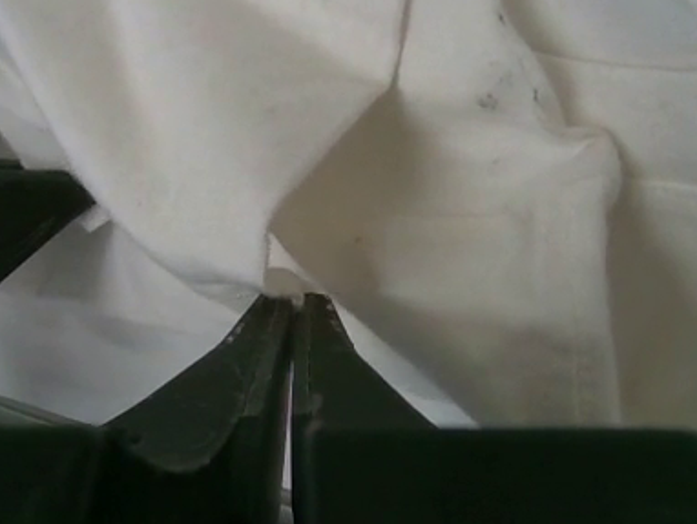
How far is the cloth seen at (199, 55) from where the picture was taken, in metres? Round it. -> ~0.17m
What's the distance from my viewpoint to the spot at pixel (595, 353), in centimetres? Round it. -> ~14cm
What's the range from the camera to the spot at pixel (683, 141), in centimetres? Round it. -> ~12cm
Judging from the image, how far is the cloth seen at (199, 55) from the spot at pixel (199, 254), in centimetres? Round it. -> ~5cm
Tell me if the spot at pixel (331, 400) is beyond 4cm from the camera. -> Yep
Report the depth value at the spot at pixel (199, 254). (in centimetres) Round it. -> ~17cm
